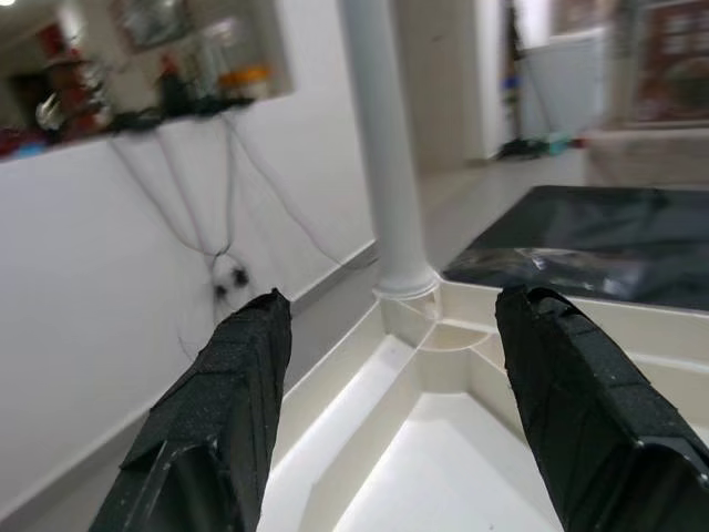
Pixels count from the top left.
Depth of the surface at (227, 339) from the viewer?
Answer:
That's 76 millimetres.
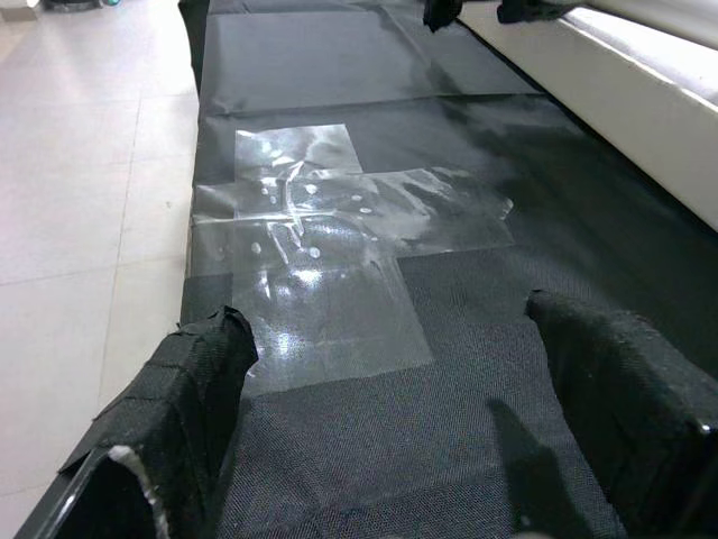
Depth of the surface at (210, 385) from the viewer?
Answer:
That's 78 millimetres.
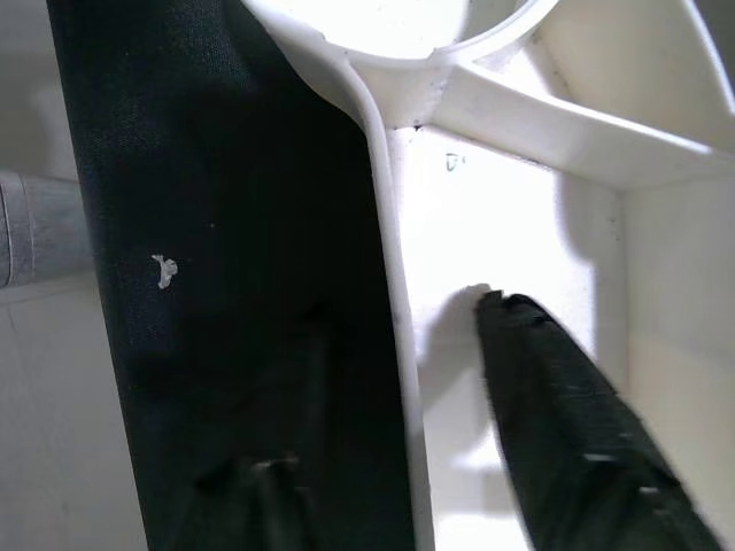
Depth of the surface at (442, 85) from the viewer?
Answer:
That's 93 millimetres.
